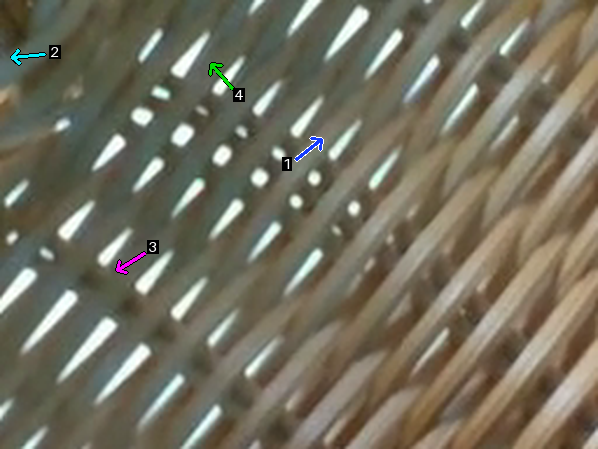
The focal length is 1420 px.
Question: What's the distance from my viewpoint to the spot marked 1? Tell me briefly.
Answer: I'd say 17.6 centimetres.

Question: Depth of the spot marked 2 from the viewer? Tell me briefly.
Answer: It's about 16.8 centimetres away.

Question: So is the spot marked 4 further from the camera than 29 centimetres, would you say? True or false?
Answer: False

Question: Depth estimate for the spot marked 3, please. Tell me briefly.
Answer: It's 17.2 centimetres away.

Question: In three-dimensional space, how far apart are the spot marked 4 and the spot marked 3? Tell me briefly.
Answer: Close to 2.8 centimetres.

